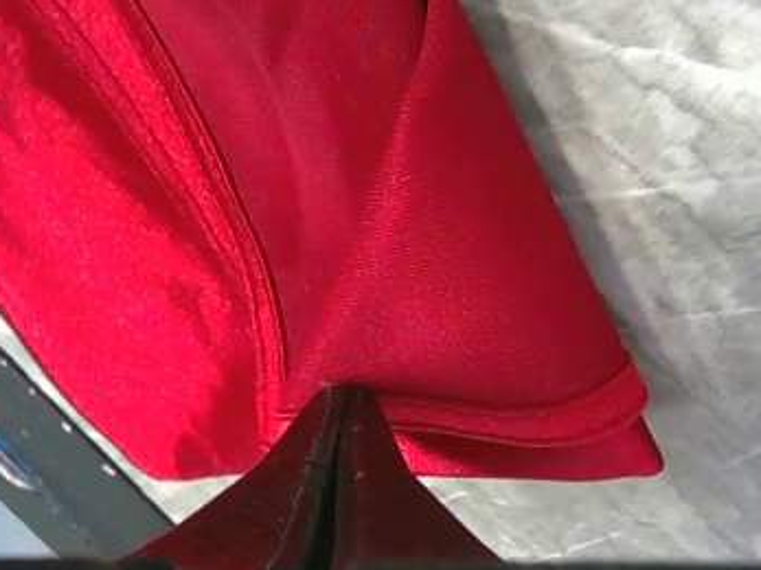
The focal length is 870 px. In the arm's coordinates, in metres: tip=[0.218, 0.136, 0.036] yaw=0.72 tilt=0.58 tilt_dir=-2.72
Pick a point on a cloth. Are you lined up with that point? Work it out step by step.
Cloth: at (194, 108)
Going straight down, the gripper lands at: (419, 328)
Offset right in the image ≈ -0.042 m
Offset up in the image ≈ 0.038 m
Image right, in the arm's axes = (cos(yaw), sin(yaw)) = (cos(0.72), sin(0.72)) = (0.752, 0.659)
Image up, in the arm's axes = (-sin(yaw), cos(yaw)) = (-0.659, 0.752)
Move = offset right × image right + offset up × image up = -0.042 × (0.752, 0.659) + 0.038 × (-0.659, 0.752) = (-0.057, 0.001) m
Goal = tip + move = (0.218, 0.136) + (-0.057, 0.001) = (0.161, 0.137) m
Length of the move = √((-0.057)² + 0.001²) = 0.057 m
Lined up (within 0.02 m)? 0.057 ≥ 0.02, so no
